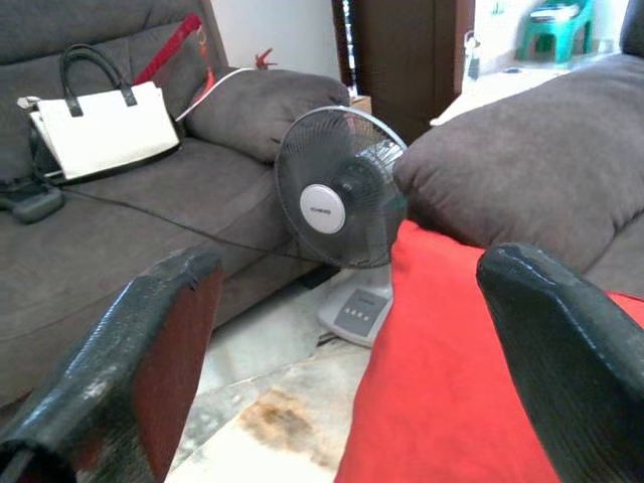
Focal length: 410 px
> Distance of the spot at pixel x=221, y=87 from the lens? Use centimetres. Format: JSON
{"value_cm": 115.9}
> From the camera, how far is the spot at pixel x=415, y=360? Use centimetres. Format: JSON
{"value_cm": 50.0}
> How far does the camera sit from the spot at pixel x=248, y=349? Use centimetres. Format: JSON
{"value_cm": 104.9}
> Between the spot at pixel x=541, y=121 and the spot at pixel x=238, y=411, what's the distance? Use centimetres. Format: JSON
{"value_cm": 81.1}
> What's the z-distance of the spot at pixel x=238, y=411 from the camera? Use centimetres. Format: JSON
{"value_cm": 90.2}
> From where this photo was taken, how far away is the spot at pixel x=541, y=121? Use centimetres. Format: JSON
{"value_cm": 56.2}
